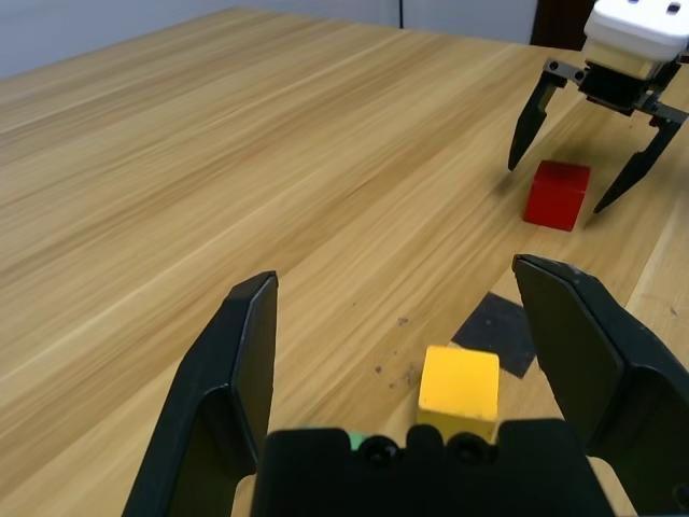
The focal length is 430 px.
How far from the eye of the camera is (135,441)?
0.241 metres

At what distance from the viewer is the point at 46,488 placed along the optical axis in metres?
0.225

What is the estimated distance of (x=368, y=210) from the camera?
36.9cm

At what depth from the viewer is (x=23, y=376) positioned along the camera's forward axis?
0.917 feet

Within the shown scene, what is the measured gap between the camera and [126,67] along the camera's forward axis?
688 mm

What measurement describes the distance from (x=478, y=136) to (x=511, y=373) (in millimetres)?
281

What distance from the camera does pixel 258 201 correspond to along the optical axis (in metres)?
0.391

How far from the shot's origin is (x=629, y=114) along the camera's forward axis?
0.308 m

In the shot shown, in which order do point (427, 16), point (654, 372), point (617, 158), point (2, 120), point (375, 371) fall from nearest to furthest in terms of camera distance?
point (654, 372)
point (375, 371)
point (617, 158)
point (2, 120)
point (427, 16)

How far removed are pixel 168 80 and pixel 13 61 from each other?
29.8 centimetres

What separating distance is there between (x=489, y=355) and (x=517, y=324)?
0.228 feet

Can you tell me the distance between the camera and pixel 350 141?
455 mm

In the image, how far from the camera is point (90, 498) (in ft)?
0.716

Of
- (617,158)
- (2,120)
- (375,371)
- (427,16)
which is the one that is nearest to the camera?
(375,371)

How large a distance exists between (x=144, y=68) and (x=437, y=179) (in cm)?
54.7

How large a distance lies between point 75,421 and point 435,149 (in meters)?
0.375

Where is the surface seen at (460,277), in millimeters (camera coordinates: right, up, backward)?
(83, -13, -306)

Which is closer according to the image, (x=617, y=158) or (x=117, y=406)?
(x=117, y=406)

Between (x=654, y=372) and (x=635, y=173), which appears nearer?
(x=654, y=372)

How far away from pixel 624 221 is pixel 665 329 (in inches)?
4.19

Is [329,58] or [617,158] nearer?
[617,158]

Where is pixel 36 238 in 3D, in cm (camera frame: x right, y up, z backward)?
(-27.8, 1.9, -37.8)

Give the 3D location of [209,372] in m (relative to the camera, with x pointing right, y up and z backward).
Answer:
(-0.025, -0.021, -0.079)
